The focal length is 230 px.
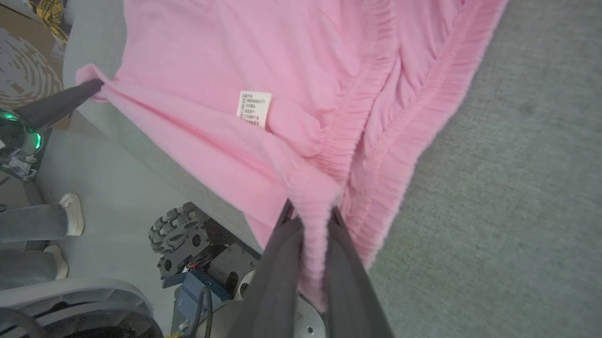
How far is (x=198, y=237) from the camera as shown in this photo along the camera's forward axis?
499 mm

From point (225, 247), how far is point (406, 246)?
0.46 meters

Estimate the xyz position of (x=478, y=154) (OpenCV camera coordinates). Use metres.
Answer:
(0.082, -0.006, 0.105)

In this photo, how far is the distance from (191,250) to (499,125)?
0.55 metres

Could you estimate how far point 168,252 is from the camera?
0.52 meters

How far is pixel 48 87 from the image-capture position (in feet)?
3.96

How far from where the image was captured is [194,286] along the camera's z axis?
18.89 inches

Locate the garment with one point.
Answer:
(385,117)

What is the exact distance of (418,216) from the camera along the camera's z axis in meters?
0.11

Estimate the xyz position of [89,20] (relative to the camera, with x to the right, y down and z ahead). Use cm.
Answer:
(-34.0, -23.8, 35.8)

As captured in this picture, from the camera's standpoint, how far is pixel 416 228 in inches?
4.48

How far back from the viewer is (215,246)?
0.49 metres

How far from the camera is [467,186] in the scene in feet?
0.35

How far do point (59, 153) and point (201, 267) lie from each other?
64.23 inches

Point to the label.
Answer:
(253, 108)
